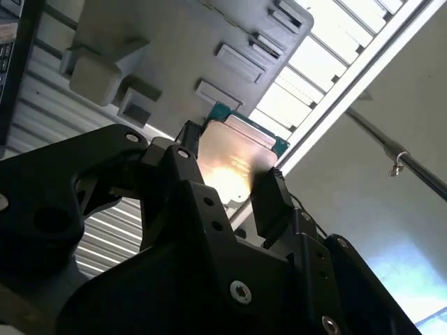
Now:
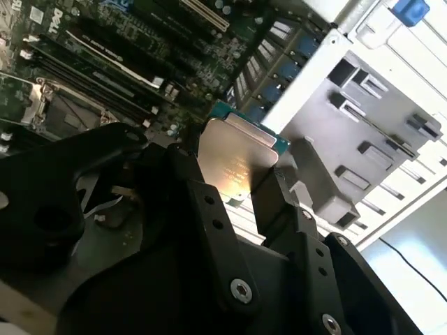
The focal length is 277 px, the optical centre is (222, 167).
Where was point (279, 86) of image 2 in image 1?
out of view
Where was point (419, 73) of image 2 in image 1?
out of view
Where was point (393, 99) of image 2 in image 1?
out of view
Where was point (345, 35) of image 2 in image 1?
out of view
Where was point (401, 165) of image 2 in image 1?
[278, 78]
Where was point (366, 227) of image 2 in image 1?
hidden
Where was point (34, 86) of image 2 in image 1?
out of view
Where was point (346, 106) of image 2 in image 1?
out of view
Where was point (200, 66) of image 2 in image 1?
out of view
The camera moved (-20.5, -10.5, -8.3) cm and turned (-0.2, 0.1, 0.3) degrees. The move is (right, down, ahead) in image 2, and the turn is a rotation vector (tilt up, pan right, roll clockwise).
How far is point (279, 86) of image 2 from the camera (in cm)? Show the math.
Match in image 1: out of view, so can't triangulate
Estimated depth ≈ 21.2 cm
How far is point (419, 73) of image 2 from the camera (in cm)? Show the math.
Match in image 1: out of view, so can't triangulate
Estimated depth ≈ 35.1 cm
